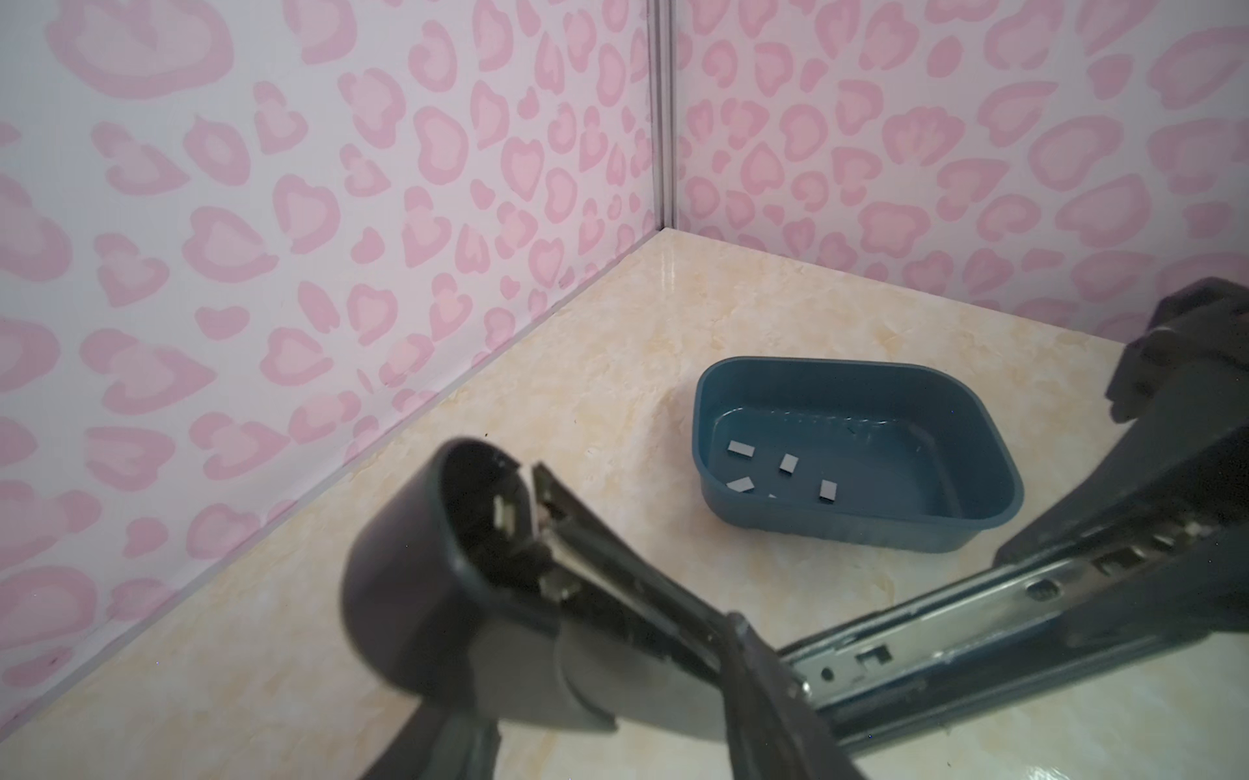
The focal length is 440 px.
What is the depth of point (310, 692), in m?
0.346
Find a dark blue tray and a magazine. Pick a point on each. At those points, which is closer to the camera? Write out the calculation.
Dark blue tray: at (844, 533), depth ≈ 36.0 cm
Magazine: at (980, 608), depth ≈ 13.5 cm
Comparison: 13.5 < 36.0
Closer to the camera: magazine
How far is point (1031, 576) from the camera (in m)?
0.133
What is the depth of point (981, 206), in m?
0.563
